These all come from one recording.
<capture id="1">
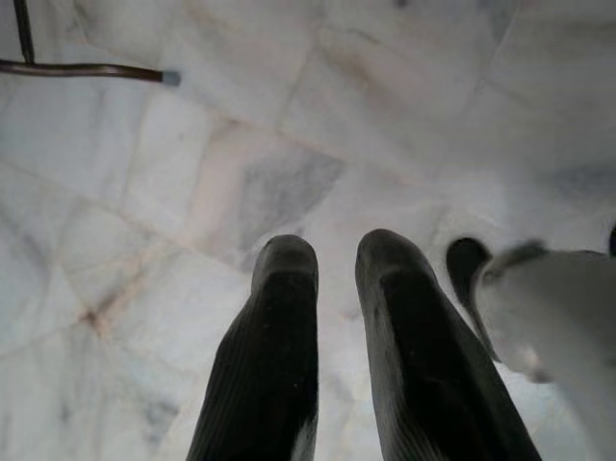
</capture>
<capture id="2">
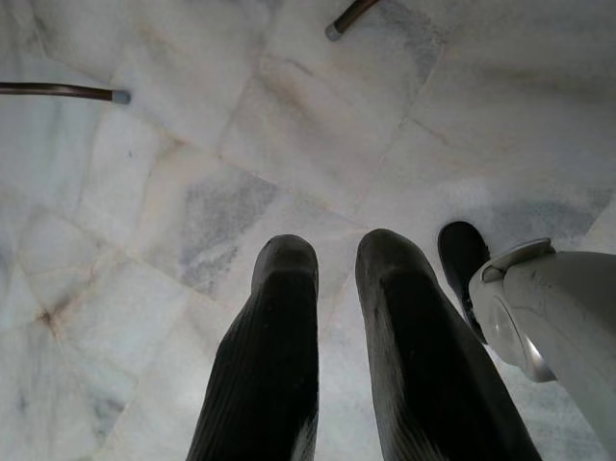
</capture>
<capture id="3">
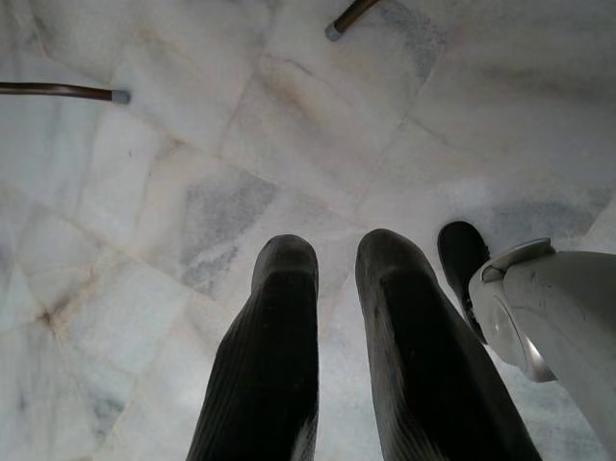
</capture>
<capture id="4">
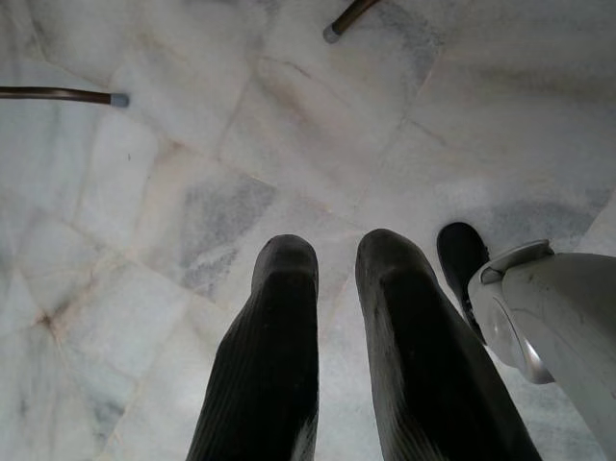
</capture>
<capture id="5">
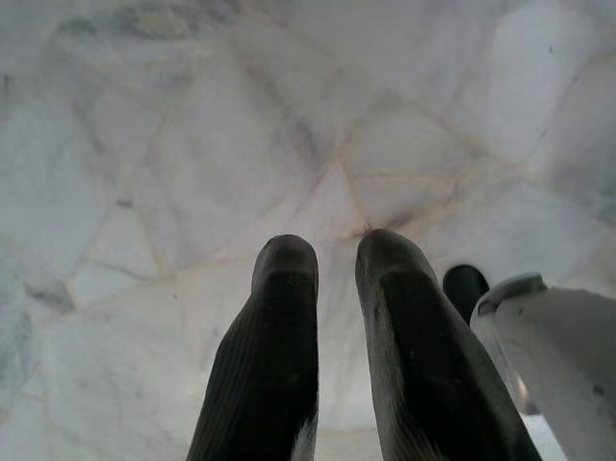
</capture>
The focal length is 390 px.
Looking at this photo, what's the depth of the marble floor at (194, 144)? 73.7 cm.
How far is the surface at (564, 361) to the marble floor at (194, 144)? 68.0 cm.
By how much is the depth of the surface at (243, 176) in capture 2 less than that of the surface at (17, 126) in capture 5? 13.2 cm.
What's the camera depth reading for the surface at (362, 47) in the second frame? 65.5 cm.
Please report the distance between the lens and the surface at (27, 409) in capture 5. 80.6 cm.
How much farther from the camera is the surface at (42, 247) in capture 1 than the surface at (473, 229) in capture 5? 21.0 cm.
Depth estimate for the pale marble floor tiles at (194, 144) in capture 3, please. 74.6 cm.
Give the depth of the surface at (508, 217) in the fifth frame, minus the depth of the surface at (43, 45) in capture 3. -21.8 cm.
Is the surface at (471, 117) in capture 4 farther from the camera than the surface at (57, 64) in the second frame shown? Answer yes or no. No.
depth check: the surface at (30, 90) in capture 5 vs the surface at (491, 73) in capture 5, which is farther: The surface at (30, 90) in capture 5.
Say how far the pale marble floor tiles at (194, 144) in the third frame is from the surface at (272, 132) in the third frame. 16.1 cm.
